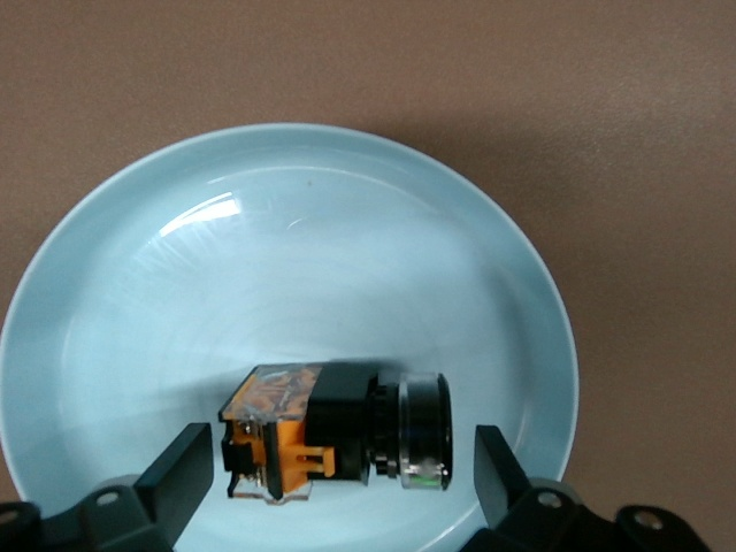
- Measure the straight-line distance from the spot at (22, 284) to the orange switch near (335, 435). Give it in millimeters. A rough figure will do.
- 100 mm
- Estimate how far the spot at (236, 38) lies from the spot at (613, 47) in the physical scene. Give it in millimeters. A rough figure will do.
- 121 mm
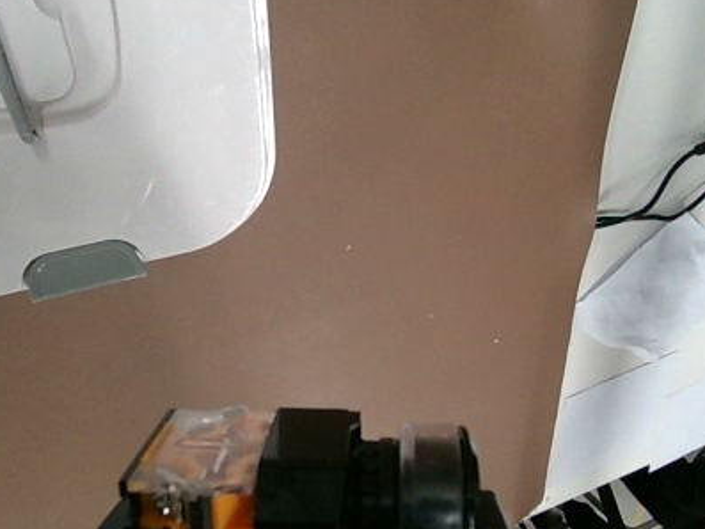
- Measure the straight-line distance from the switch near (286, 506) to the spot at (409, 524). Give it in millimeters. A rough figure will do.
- 23 mm
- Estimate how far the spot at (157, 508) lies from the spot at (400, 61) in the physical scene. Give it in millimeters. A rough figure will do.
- 483 mm
